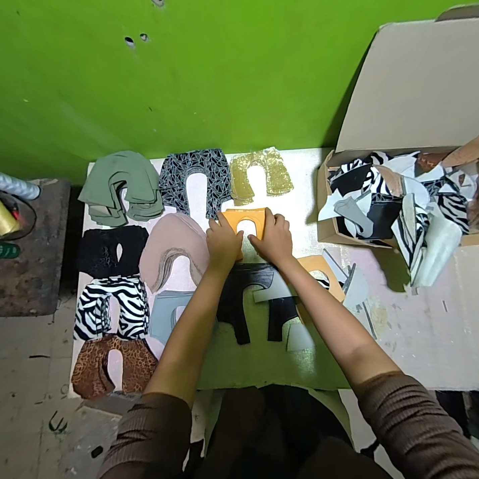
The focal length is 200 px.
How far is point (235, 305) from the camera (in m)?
0.49
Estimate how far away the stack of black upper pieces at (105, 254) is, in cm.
52.3
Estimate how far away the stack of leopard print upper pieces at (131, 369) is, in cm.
48.4
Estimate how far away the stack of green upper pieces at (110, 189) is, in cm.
52.2
